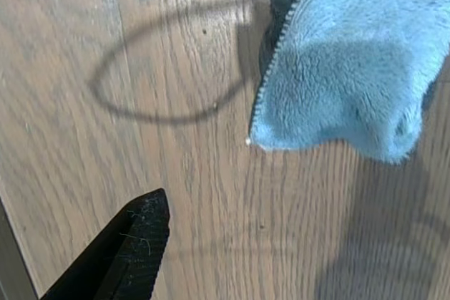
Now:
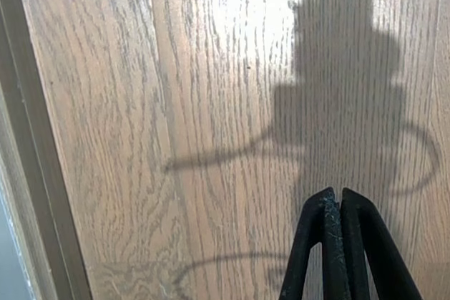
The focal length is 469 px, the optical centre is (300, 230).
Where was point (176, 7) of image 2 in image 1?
[174, 161]
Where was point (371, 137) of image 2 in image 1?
[401, 298]
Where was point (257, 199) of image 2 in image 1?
out of view
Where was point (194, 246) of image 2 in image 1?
out of view
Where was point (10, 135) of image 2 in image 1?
out of view
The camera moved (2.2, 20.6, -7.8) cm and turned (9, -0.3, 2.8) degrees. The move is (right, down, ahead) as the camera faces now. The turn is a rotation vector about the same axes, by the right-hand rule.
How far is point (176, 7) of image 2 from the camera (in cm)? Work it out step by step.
Same point in image 1: (174, 161)
Lens distortion: small
With the camera's turn undone = (174, 161) rotated by (-9, 0.3, -2.8) degrees = (176, 241)
Disparity in y = 241 - 7 = 234 px
Pixels from centre = 241 - 230 = 11 px
Depth = (focal length · move down - pixels from centre · move ahead) / disparity = (469 · 20.6 - 11 · (-7.8)) / 234 = (9661.4 - (-85.8)) / 234 = 9747.2 / 234 = 41.7 cm
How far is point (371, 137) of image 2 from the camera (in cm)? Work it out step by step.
Same point in image 1: (401, 298)
Lens distortion: small
With the camera's turn undone = (401, 298) rotated by (-9, 0.3, -2.8) degrees = (412, 370)
Disparity in y = 370 - 137 = 233 px
Pixels from centre = 370 - 230 = 140 px
Depth = (focal length · move down - pixels from centre · move ahead) / disparity = (469 · 20.6 - 140 · (-7.8)) / 233 = (9661.4 - (-1092)) / 233 = 10753.4 / 233 = 46.2 cm
